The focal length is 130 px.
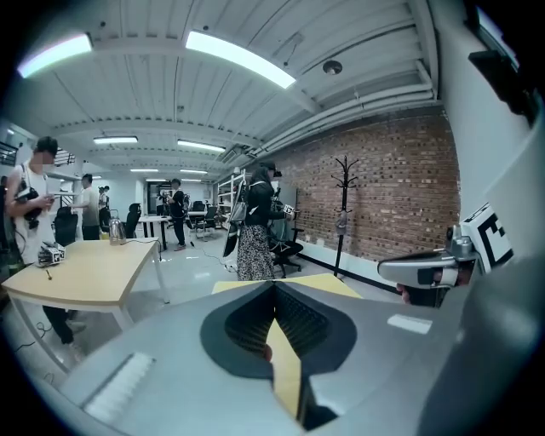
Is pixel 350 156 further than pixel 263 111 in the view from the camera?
No

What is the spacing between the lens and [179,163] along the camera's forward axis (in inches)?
165.19

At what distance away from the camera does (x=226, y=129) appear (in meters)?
2.650

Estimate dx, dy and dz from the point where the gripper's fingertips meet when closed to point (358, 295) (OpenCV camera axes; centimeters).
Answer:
(36.7, 27.9, 32.8)

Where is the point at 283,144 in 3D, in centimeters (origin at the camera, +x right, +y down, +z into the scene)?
(29.1, -169.4, 269.4)

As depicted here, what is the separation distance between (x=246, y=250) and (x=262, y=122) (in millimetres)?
2739

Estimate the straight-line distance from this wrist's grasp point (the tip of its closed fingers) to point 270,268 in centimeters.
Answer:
118.5

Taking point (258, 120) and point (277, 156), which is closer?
point (258, 120)

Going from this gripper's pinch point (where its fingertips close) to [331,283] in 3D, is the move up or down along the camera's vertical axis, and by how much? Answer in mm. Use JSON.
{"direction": "down", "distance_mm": 263}

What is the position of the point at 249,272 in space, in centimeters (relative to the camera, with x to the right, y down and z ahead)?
(-20.2, 52.0, 115.9)

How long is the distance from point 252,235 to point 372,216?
1666 millimetres

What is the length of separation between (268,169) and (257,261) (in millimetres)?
915

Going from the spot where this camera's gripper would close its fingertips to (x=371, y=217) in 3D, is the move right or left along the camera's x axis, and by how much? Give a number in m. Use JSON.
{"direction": "right", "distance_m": 1.423}

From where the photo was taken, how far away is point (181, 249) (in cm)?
257.6

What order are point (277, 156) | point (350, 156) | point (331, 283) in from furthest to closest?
point (277, 156), point (350, 156), point (331, 283)

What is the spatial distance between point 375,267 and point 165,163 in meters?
6.759

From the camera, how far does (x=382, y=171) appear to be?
1.385 m

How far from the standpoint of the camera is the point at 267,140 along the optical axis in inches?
129.83

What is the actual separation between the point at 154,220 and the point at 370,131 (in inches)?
164.03

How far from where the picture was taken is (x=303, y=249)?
2574 millimetres

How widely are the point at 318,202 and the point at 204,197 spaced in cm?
451.6

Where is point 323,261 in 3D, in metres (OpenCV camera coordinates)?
(0.960, 0.808, 2.218)

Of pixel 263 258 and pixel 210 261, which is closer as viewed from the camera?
pixel 263 258

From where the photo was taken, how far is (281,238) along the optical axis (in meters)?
2.180

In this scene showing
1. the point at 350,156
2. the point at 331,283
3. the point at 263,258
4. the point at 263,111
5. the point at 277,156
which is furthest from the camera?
the point at 277,156

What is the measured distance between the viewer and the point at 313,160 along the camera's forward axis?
230.3 centimetres

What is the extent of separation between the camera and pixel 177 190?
2.541m
